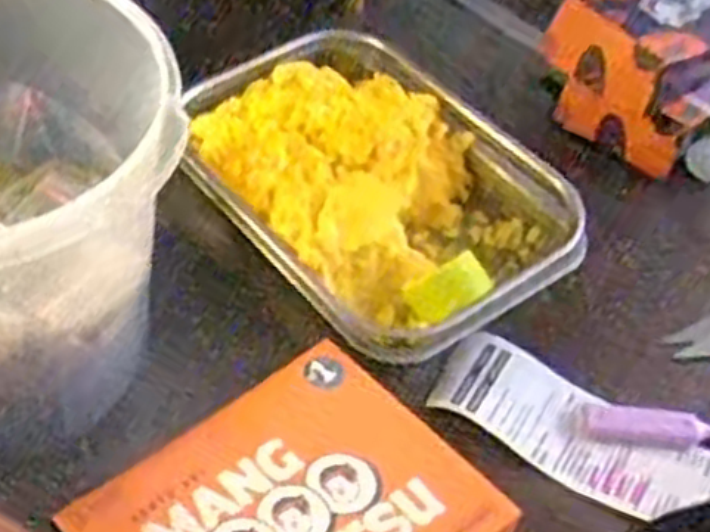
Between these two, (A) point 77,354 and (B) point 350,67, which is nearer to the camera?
(A) point 77,354

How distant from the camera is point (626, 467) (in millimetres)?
675

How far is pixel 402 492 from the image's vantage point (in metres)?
0.592

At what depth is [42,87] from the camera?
654 mm

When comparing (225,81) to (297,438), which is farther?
(225,81)

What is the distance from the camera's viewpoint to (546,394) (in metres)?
0.702

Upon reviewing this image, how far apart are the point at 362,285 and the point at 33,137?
0.247 meters

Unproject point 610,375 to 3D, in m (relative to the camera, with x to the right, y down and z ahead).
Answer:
(0.179, 0.078, 0.737)

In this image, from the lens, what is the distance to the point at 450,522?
586 millimetres

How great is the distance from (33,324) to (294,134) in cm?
27.5

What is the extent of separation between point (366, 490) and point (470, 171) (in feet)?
0.995

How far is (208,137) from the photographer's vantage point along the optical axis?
76.9 centimetres

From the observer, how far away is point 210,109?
2.600 ft

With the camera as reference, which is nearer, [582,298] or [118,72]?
[118,72]

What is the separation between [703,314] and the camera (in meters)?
0.761

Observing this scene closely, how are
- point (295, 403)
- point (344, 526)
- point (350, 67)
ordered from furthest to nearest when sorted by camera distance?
point (350, 67), point (295, 403), point (344, 526)

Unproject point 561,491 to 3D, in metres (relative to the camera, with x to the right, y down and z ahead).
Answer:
(0.132, 0.146, 0.661)

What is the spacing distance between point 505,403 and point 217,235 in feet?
0.794

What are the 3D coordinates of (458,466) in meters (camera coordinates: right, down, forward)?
(0.062, 0.122, 0.614)

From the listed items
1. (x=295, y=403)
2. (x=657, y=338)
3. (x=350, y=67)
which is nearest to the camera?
(x=295, y=403)

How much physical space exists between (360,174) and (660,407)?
0.262m

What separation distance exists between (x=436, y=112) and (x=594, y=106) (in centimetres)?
14.5

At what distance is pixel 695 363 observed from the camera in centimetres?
75.0
